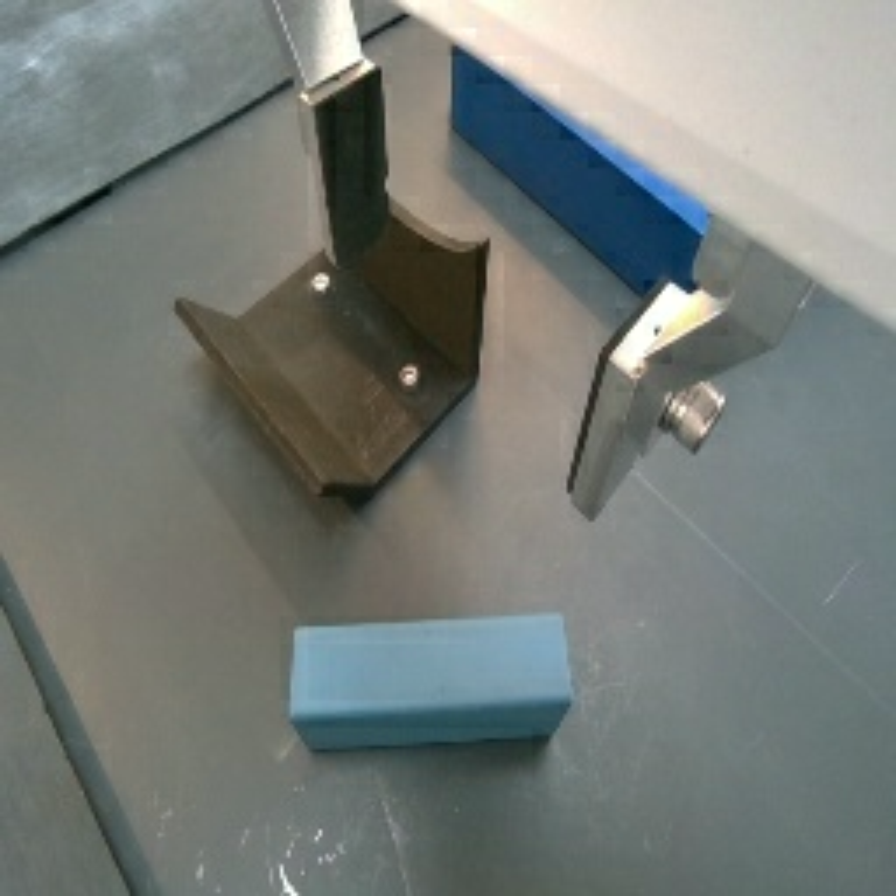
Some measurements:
### Determine the length of the block at (502, 677). (Unit: centimetres) Round it. Digits only.
10

### Estimate the camera's range to the block at (502, 677). (Unit: centimetres) Round it. Digits only.
19

